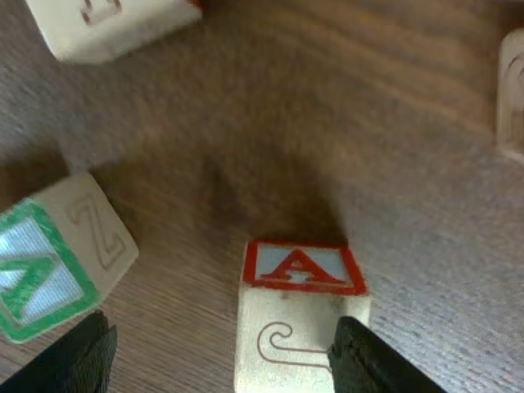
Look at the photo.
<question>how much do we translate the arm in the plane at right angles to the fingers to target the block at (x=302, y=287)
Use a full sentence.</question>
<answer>Along its own axes, the gripper should go toward the block at (x=302, y=287) by 19mm right and 7mm up.</answer>
